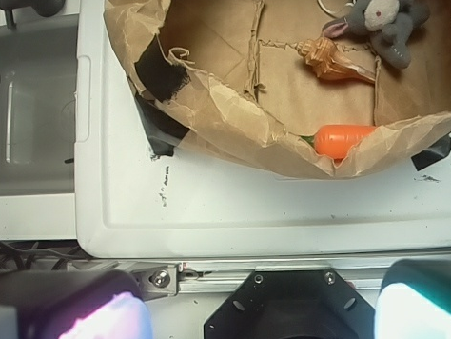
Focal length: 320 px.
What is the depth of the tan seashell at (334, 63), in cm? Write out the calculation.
Actual size ≈ 2.5 cm
Edges: (323, 78), (342, 54)
Apparent size = sqrt((342 - 323)^2 + (78 - 54)^2) = 31 px
Distance from the camera = focal length * actual size / apparent size = 320 * 2.5 / 31 = 25.8 cm
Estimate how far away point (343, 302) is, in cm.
24.6
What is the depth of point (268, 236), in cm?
27.4
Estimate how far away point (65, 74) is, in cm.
36.0
